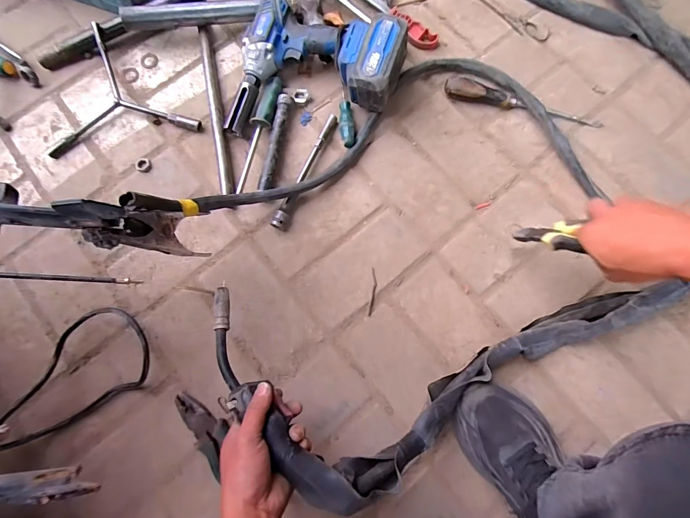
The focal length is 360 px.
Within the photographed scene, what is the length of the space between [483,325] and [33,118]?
76.9cm

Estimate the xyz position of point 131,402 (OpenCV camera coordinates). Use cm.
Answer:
(-29.6, 19.8, 50.0)

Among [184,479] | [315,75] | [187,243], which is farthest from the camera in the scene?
[315,75]

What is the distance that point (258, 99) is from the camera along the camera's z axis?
22.39 inches

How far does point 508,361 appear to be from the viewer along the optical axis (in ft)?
1.652

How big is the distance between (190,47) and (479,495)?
810 mm

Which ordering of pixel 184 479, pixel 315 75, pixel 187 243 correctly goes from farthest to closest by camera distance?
pixel 315 75
pixel 187 243
pixel 184 479

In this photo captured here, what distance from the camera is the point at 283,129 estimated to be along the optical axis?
0.565m

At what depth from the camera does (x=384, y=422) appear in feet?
1.612

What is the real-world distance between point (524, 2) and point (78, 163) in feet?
2.573

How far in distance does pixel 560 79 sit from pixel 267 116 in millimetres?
488

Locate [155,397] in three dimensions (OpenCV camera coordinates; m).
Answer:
(-0.263, 0.192, 0.499)

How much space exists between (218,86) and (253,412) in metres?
0.509

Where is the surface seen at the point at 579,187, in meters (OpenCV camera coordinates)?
(0.362, -0.109, 0.559)

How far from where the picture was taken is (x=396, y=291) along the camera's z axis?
532mm

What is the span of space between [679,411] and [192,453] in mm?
661

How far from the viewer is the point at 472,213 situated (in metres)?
0.554

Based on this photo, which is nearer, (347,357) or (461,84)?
(347,357)

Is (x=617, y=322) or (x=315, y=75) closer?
(x=617, y=322)

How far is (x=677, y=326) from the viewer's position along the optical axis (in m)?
0.527

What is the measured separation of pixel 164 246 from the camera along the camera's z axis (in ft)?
1.318

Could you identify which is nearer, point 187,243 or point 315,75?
point 187,243

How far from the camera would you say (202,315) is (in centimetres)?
51.5
